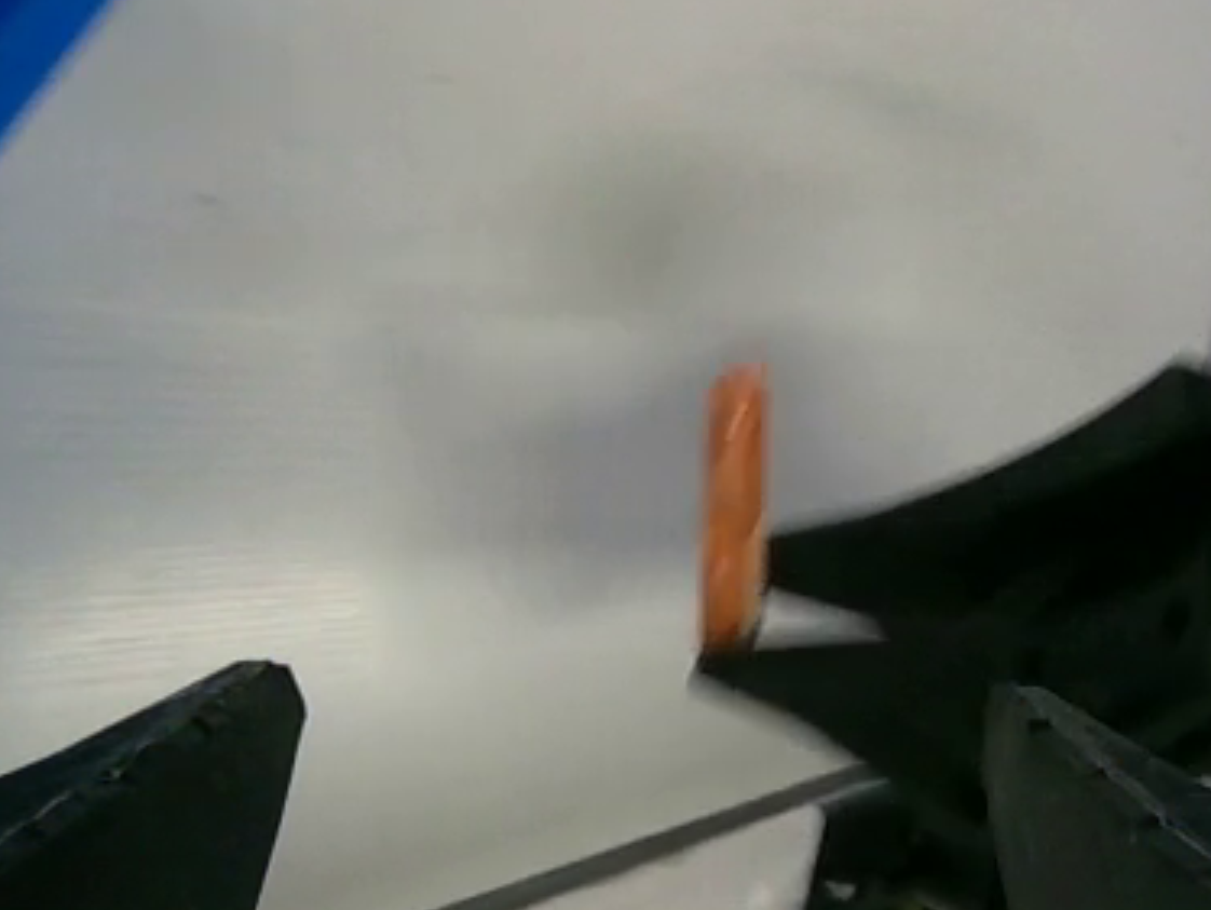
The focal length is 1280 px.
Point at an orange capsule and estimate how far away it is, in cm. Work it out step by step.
Position in the image: (736, 438)
Opposite edges: (733, 370), (733, 646)
Size in pixels = 646 − 370 = 276 px
Real size ≈ 6.1 cm
Distance from the camera = focal length × real size ÷ size in pixels = 1280 × 6.1 ÷ 276 = 28.3 cm
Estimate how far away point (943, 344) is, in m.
0.582
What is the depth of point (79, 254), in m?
0.300
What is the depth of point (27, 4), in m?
0.202
